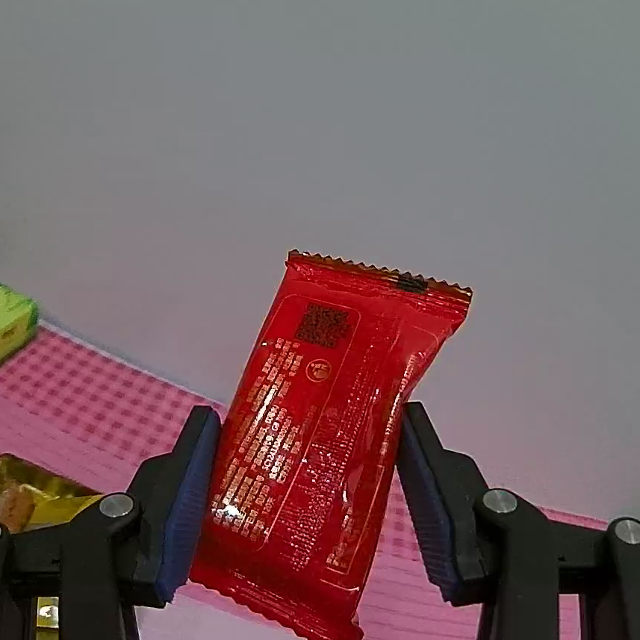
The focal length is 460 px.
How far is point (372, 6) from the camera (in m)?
0.421
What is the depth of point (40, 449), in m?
0.460
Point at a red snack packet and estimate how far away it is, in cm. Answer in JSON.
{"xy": [348, 337], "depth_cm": 12.9}
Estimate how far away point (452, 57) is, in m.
0.429
